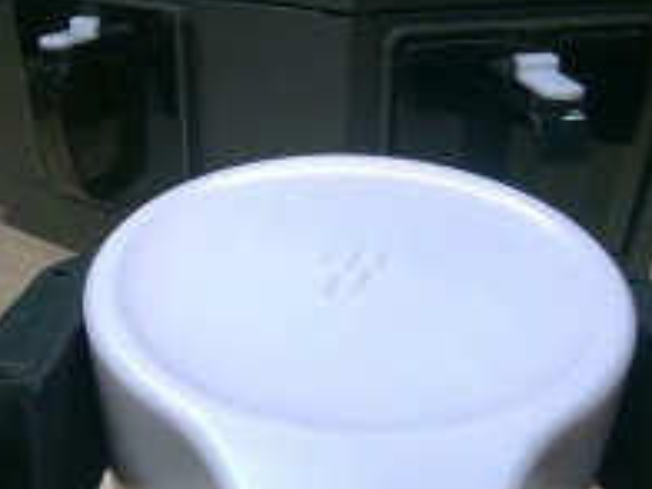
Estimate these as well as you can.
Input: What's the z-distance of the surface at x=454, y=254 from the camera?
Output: 90 mm
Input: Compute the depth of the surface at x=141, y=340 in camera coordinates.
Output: 73 mm
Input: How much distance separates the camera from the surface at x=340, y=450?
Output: 62 mm
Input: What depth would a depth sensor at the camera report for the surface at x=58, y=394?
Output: 73 mm
